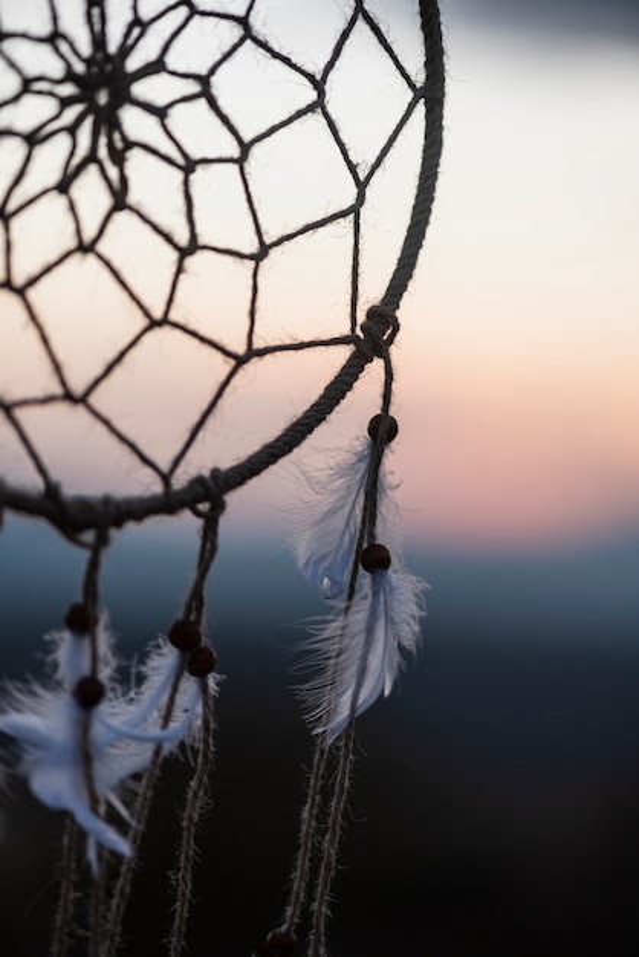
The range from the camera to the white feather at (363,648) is 48 centimeters.
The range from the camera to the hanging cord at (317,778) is 48 centimeters.
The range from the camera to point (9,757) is 41 centimeters.
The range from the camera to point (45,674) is 42 centimeters.
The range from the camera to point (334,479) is 49 centimeters.
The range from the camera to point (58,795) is 40 centimeters.
